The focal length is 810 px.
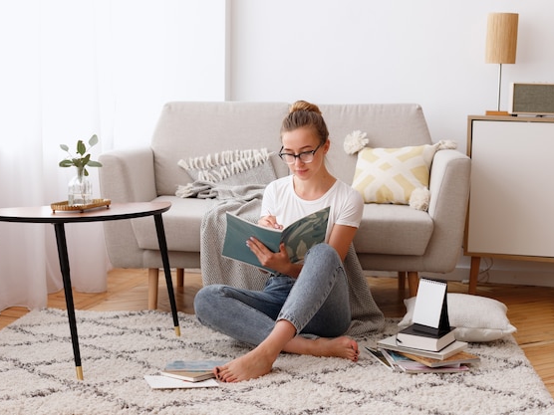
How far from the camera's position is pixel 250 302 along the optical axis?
2.68 meters

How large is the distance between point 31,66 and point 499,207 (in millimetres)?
2160

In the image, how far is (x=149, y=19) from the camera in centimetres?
433

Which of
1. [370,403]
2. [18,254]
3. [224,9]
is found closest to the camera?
[370,403]

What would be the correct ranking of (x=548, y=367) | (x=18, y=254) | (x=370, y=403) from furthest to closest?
(x=18, y=254) > (x=548, y=367) > (x=370, y=403)

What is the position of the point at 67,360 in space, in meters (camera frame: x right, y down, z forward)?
(-0.67, 0.49, 2.60)

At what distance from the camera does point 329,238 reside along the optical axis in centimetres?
269

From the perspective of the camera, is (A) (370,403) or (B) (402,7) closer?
(A) (370,403)

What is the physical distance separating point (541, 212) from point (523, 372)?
1.27m

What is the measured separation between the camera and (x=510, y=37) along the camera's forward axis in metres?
3.84

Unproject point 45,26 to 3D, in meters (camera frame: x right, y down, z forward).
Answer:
(-1.05, -0.82, 3.65)

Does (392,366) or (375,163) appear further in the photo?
(375,163)

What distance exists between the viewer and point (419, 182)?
3455 mm

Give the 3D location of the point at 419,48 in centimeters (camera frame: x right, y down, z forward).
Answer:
(73, -81, 414)

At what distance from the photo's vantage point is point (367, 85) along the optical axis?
420 cm

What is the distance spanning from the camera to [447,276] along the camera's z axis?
13.5 ft

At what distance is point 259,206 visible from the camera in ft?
10.7

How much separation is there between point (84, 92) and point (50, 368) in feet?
5.69

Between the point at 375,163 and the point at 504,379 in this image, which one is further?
the point at 375,163

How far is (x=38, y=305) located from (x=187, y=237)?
76 cm

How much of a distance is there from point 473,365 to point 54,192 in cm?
216

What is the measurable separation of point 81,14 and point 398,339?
2.24 metres

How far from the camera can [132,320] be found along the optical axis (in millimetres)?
3123
